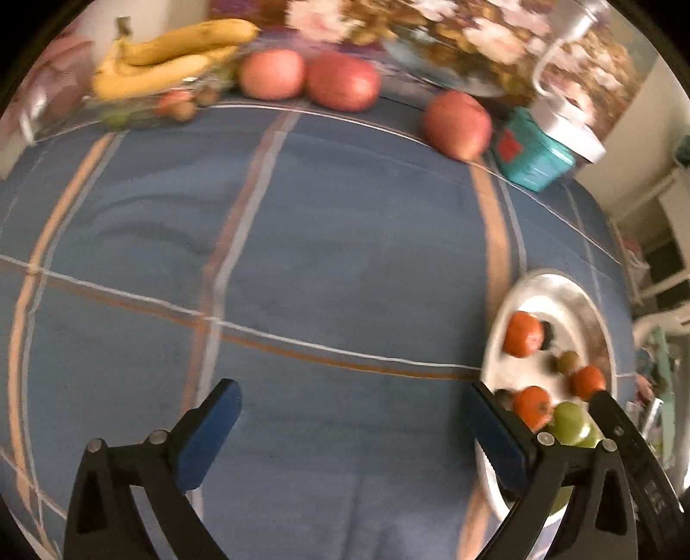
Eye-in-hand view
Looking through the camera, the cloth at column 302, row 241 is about 17.7 centimeters away.
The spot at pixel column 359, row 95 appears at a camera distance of 21.0 centimeters.
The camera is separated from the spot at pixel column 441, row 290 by 18.7 centimeters.
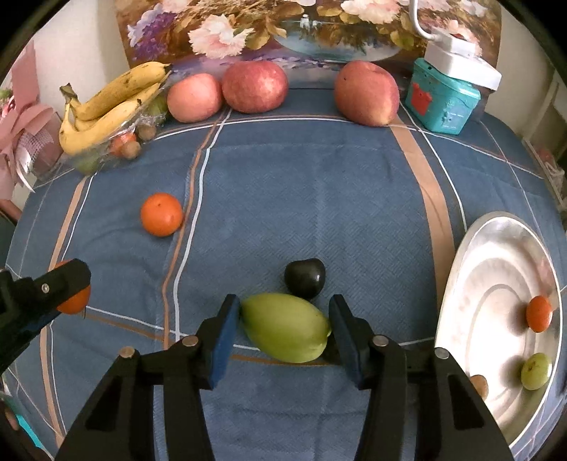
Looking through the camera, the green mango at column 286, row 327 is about 10.3 centimeters away.
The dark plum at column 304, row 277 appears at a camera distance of 13.0 centimeters.
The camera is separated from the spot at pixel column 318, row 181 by 17.4 centimeters.
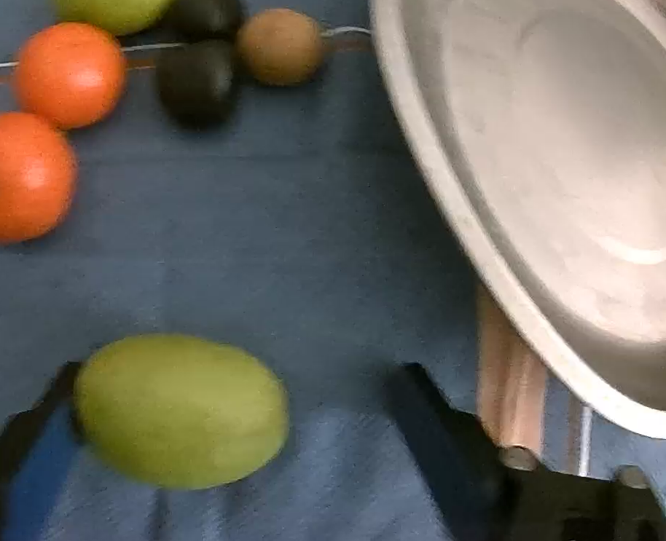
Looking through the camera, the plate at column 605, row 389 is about 11.2 centimeters away.
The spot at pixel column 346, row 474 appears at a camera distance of 13.0 centimeters.
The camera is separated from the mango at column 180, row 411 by 9.7 centimeters.
